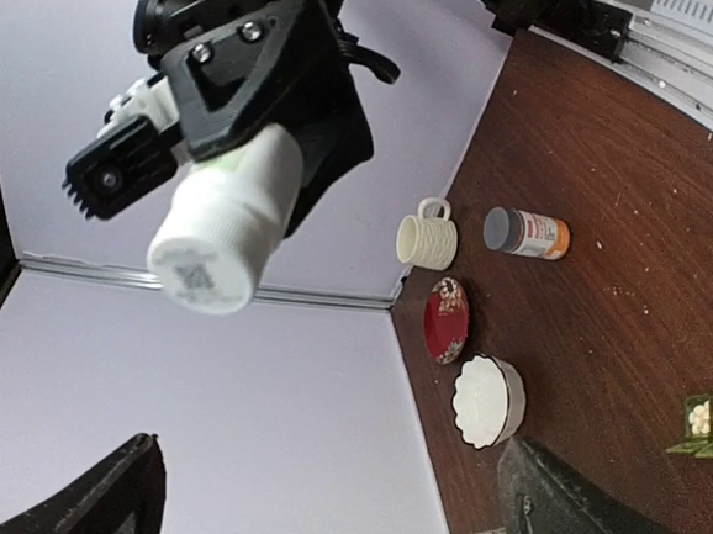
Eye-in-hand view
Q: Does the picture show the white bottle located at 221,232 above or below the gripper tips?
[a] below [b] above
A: b
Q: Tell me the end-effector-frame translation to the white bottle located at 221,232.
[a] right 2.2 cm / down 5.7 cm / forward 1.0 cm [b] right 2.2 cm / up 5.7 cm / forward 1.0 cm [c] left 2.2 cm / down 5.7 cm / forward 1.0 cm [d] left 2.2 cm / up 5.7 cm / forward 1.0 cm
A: d
